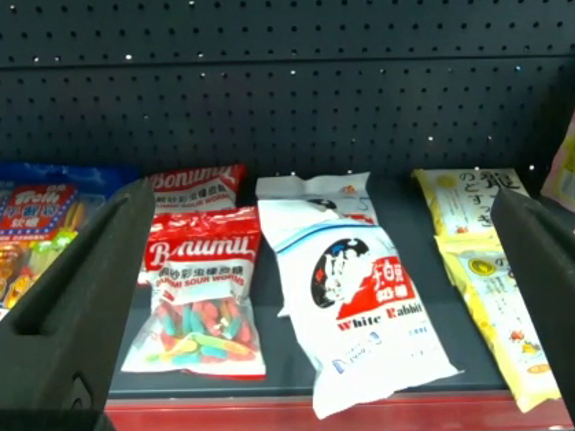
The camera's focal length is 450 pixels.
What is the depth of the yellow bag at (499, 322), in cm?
44.7
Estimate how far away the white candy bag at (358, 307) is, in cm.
41.8
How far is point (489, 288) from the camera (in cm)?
45.2
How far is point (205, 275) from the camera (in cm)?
44.8
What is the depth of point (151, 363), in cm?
40.4
